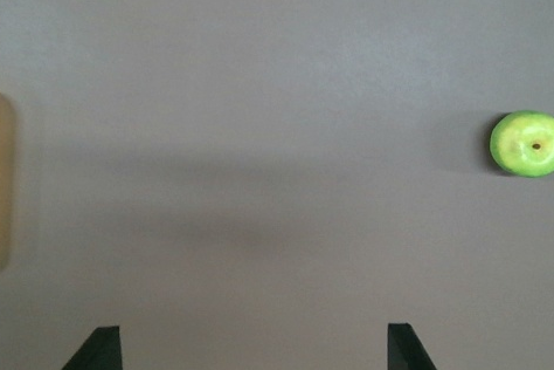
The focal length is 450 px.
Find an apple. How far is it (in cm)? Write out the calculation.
Position in the image: (530, 142)
Endpoints: (529, 110), (529, 176)
Size in the image = 176 - 110 = 66 px
True size ~ 7.6 cm
Depth = focal length * true size / size in the image = 450 * 7.6 / 66 = 51.8 cm
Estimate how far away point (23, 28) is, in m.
0.595
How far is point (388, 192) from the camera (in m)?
0.591
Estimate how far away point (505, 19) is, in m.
0.553
